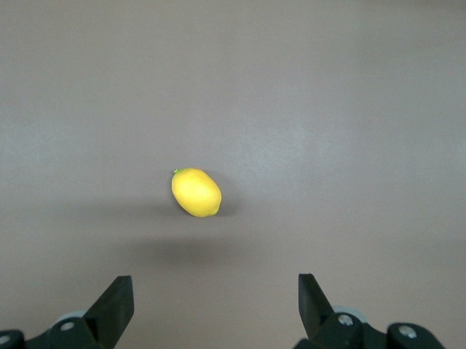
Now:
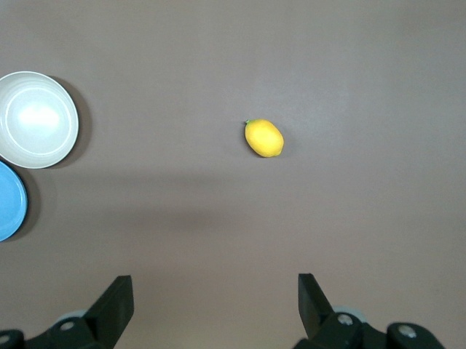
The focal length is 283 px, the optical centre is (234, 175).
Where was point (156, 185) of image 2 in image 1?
[59, 254]
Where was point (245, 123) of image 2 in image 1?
[173, 173]
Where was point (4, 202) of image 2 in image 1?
out of view
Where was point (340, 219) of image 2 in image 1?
hidden
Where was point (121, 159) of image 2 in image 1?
[14, 221]
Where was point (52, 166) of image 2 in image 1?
out of view
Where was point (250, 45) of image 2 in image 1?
[179, 77]
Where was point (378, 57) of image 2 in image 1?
[338, 89]
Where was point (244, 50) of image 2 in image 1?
[172, 83]
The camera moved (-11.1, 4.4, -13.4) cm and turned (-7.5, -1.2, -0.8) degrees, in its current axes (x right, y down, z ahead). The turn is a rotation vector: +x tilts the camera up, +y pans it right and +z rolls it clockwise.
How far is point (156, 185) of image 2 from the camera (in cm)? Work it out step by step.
Match in image 1: (59, 254)
Lens distortion: small
With the camera's turn undone = (59, 254) rotated by (7.5, 1.2, 0.8) degrees = (71, 212)
Shift in x = 71 - 156 = -85 px
Pixels from centre = 71 - 234 = -163 px
Depth = (focal length * move right - pixels from centre * move ahead) / shift = (283 * (-11.1) - (-163) * (-13.4)) / (-85) = (-3141.3 - 2184.2) / (-85) = -5325.5 / (-85) = 62.7 cm
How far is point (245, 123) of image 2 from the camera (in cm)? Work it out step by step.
Match in image 1: (173, 173)
Lens distortion: small
With the camera's turn undone = (173, 173) rotated by (7.5, 1.2, 0.8) degrees = (179, 135)
Shift in x = 179 - 245 = -66 px
Pixels from centre = 179 - 234 = -55 px
Depth = (focal length * move right - pixels from centre * move ahead) / shift = (283 * (-11.1) - (-55) * (-13.4)) / (-66) = (-3141.3 - 737) / (-66) = -3878.3 / (-66) = 58.8 cm
